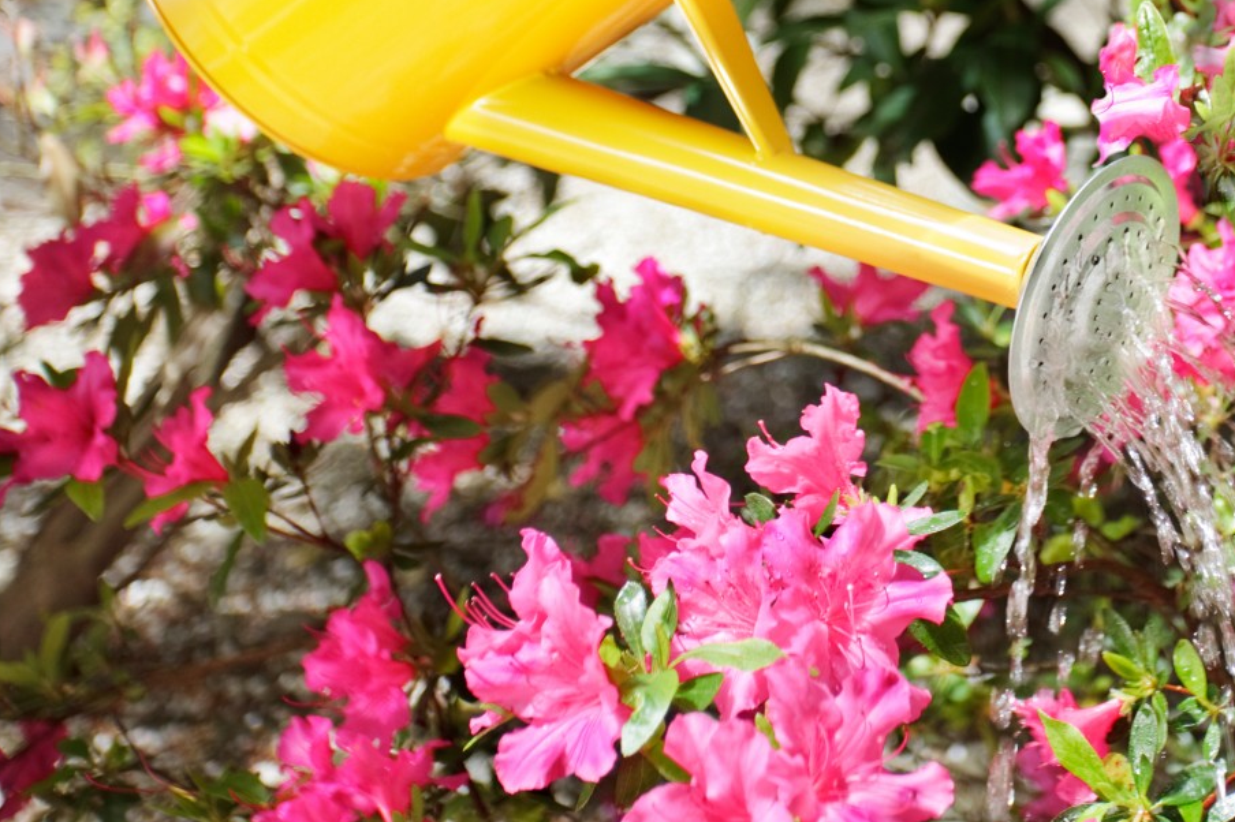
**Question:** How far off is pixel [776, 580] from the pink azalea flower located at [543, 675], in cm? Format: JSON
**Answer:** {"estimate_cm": 7.3}

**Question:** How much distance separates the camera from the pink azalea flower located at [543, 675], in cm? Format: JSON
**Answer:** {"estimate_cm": 79.6}

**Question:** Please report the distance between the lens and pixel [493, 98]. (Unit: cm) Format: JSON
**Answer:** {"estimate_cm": 91.8}

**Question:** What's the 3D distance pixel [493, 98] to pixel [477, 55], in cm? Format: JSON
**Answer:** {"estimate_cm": 2.0}

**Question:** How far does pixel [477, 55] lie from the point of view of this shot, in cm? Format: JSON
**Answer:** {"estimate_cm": 90.5}

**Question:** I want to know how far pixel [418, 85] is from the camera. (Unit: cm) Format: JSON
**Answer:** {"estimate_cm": 91.0}

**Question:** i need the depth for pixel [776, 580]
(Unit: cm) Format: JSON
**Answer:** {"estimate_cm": 79.9}

